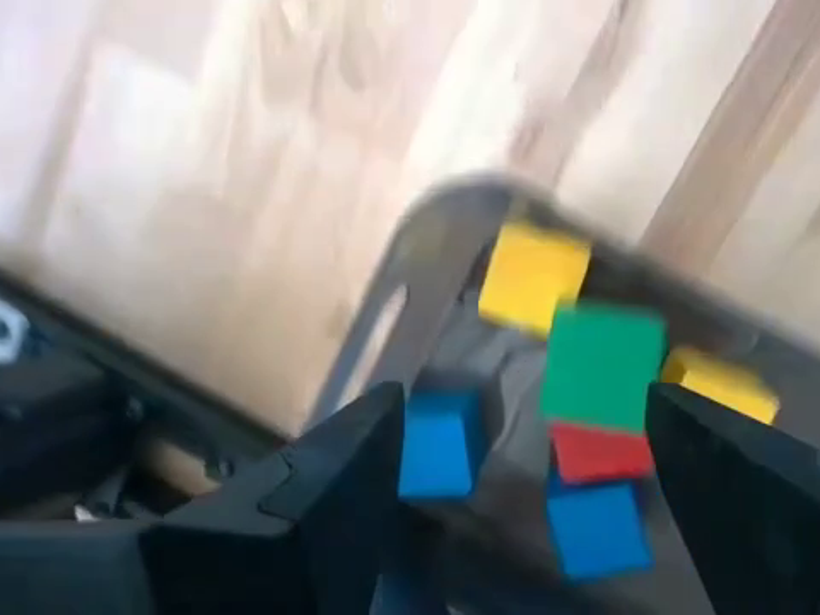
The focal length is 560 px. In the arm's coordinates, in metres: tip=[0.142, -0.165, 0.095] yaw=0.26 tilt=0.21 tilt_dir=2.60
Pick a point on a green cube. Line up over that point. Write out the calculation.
Green cube: pixel (607, 339)
Spot straight below the gripper: (534, 328)
Offset right in the picture ≈ 0.021 m
Offset up in the picture ≈ 0.003 m
Picture right, in the arm's axes = (cos(yaw), sin(yaw)) = (cos(0.26), sin(0.26)) = (0.966, 0.257)
Picture up, in the arm's axes = (-sin(yaw), cos(yaw)) = (-0.257, 0.966)
Move = offset right × picture right + offset up × picture up = 0.021 × (0.966, 0.257) + 0.003 × (-0.257, 0.966) = (0.020, 0.008) m
Target = tip + move = (0.142, -0.165) + (0.020, 0.008) = (0.162, -0.157) m
Distance to move = √(0.020² + 0.008²) = 0.022 m
Already lined up (within 0.02 m)? 0.022 ≥ 0.02, so no
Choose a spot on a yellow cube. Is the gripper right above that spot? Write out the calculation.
Yellow cube: pixel (538, 257)
Spot straight below the gripper: (534, 328)
Offset right in the picture ≈ 0.001 m
Offset up in the picture ≈ 0.023 m
Picture right, in the arm's axes = (cos(yaw), sin(yaw)) = (cos(0.26), sin(0.26)) = (0.966, 0.257)
Picture up, in the arm's axes = (-sin(yaw), cos(yaw)) = (-0.257, 0.966)
Move = offset right × picture right + offset up × picture up = 0.001 × (0.966, 0.257) + 0.023 × (-0.257, 0.966) = (-0.005, 0.022) m
Target = tip + move = (0.142, -0.165) + (-0.005, 0.022) = (0.137, -0.143) m
Distance to move = √((-0.005)² + 0.022²) = 0.023 m
Lined up (within 0.02 m)? 0.023 ≥ 0.02, so no
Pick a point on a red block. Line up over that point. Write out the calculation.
Red block: pixel (603, 455)
Spot straight below the gripper: (534, 328)
Offset right in the picture ≈ 0.023 m
Offset up in the picture ≈ -0.040 m
Picture right, in the arm's axes = (cos(yaw), sin(yaw)) = (cos(0.26), sin(0.26)) = (0.966, 0.257)
Picture up, in the arm's axes = (-sin(yaw), cos(yaw)) = (-0.257, 0.966)
Move = offset right × picture right + offset up × picture up = 0.023 × (0.966, 0.257) + (-0.040) × (-0.257, 0.966) = (0.032, -0.033) m
Target = tip + move = (0.142, -0.165) + (0.032, -0.033) = (0.174, -0.198) m
Distance to move = √(0.032² + (-0.033)²) = 0.046 m
Already lined up (within 0.02 m)? 0.046 ≥ 0.02, so no
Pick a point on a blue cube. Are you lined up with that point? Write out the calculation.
Blue cube: pixel (443, 453)
Spot straight below the gripper: (534, 328)
Offset right in the picture ≈ -0.031 m
Offset up in the picture ≈ -0.047 m
Picture right, in the arm's axes = (cos(yaw), sin(yaw)) = (cos(0.26), sin(0.26)) = (0.966, 0.257)
Picture up, in the arm's axes = (-sin(yaw), cos(yaw)) = (-0.257, 0.966)
Move = offset right × picture right + offset up × picture up = -0.031 × (0.966, 0.257) + (-0.047) × (-0.257, 0.966) = (-0.018, -0.053) m
Target = tip + move = (0.142, -0.165) + (-0.018, -0.053) = (0.124, -0.218) m
Distance to move = √((-0.018)² + (-0.053)²) = 0.056 m
Lined up (within 0.02 m)? 0.056 ≥ 0.02, so no
